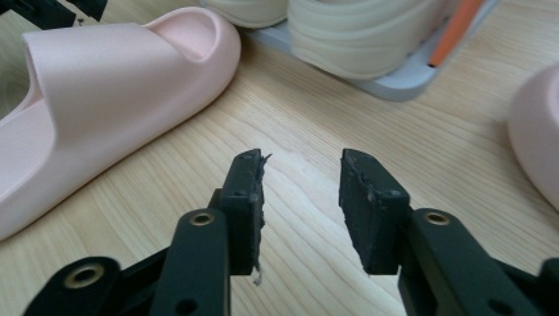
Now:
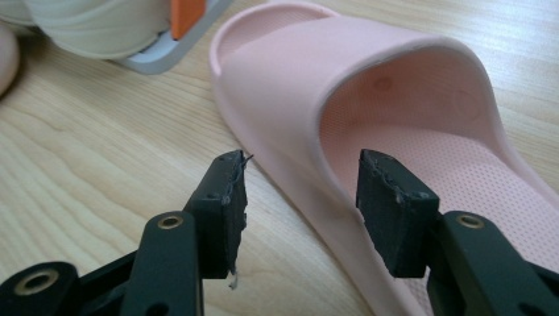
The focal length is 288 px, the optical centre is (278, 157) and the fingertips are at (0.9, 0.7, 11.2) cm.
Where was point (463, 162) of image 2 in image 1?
out of view
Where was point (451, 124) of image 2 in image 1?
out of view
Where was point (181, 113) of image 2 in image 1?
[446, 159]
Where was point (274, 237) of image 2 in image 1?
out of view
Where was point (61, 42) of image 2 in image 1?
[317, 55]
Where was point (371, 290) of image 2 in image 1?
out of view
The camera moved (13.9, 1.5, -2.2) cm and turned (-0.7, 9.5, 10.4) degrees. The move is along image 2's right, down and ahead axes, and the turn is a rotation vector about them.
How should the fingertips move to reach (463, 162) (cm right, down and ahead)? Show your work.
Match in image 1: out of view, so can't triangulate
Depth ≈ 14.6 cm
Right of the camera = (x − centre x) × depth / focal length = (463 − 278) × 14.6 / 288 = 9.4 cm
Down from the camera = (y − centre y) × depth / focal length = (162 − 157) × 14.6 / 288 = 0.3 cm
From the fingertips = (right, down, depth) − fingertips = (9.4, 0.3, 14.6) − (0.9, 0.7, 11.2) = (8.5, -0.4, 3.4) cm
Would the fingertips close on that exact spot? no
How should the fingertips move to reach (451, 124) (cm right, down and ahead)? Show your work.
Match in image 1: out of view, so can't triangulate
Depth ≈ 15.4 cm
Right of the camera = (x − centre x) × depth / focal length = (451 − 278) × 15.4 / 288 = 9.3 cm
Down from the camera = (y − centre y) × depth / focal length = (124 − 157) × 15.4 / 288 = -1.8 cm
From the fingertips = (right, down, depth) − fingertips = (9.3, -1.8, 15.4) − (0.9, 0.7, 11.2) = (8.4, -2.5, 4.2) cm
Would the fingertips close on that exact spot? no
